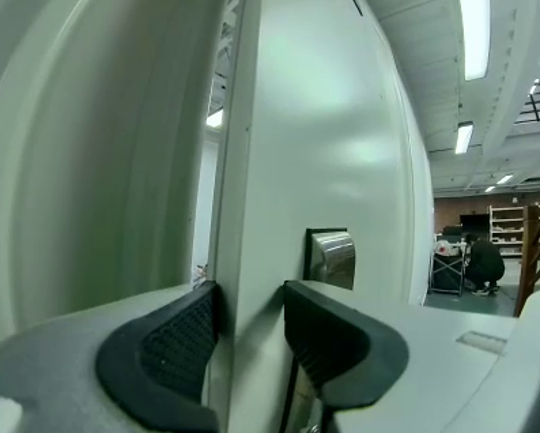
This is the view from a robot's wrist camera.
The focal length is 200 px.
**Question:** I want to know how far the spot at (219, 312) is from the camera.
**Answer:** 3.7 inches

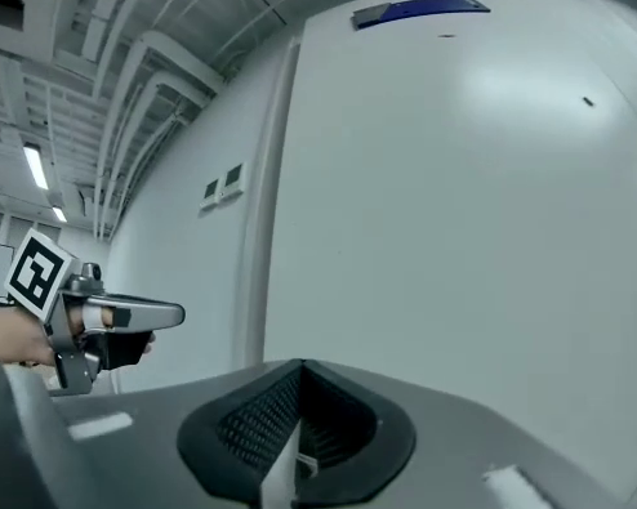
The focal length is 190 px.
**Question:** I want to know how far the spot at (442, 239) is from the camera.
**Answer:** 5.8 inches

